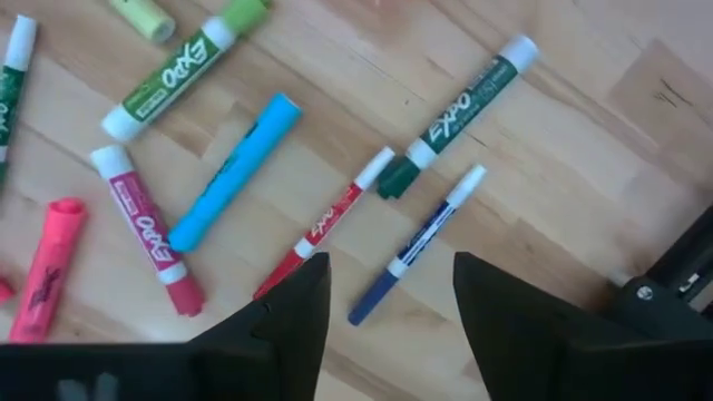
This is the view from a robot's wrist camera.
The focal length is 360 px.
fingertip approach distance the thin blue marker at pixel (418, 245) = 11.3 centimetres
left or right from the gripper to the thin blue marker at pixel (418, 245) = right
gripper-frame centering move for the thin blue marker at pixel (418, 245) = 2.8 centimetres right / 5.2 centimetres down
